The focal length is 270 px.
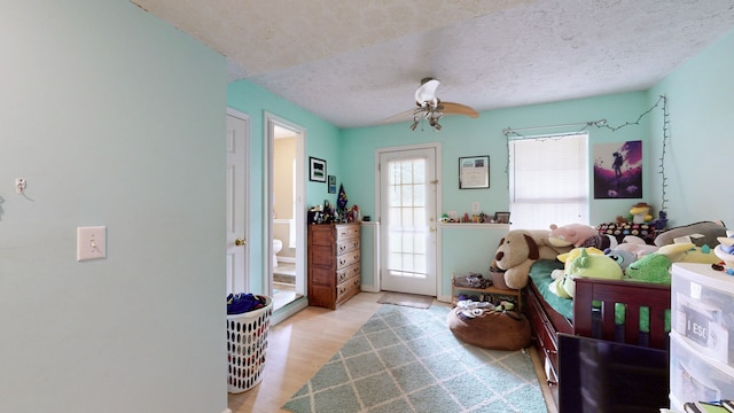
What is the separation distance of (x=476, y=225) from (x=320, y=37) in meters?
2.77

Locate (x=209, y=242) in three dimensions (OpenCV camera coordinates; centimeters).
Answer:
(-85, 19, 145)

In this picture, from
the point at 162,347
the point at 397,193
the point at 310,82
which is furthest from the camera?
the point at 397,193

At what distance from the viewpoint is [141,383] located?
116 centimetres

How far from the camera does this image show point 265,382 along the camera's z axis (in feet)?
6.42

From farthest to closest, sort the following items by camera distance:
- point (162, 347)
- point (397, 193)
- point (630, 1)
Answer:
point (397, 193) > point (630, 1) > point (162, 347)

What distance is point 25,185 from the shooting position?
872 millimetres

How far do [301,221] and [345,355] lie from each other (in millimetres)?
1655

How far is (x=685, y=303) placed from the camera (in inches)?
39.8

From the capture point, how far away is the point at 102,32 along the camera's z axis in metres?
1.05

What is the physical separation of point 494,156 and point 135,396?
3.66m

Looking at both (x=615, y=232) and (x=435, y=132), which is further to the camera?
(x=435, y=132)

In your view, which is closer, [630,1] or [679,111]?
[630,1]

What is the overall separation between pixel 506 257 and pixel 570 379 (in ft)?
5.21

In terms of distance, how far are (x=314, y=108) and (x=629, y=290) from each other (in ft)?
10.4

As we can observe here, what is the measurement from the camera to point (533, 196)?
3221mm

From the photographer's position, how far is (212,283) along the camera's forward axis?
1479 millimetres

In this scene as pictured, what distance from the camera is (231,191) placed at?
7.99 feet

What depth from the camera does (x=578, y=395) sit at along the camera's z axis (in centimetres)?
137

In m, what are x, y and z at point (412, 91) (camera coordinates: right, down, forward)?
(0.46, -1.18, 2.75)

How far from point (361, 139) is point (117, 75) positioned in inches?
122

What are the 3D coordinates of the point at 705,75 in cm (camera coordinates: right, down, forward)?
(253, -98, 202)

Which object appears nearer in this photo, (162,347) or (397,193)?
(162,347)
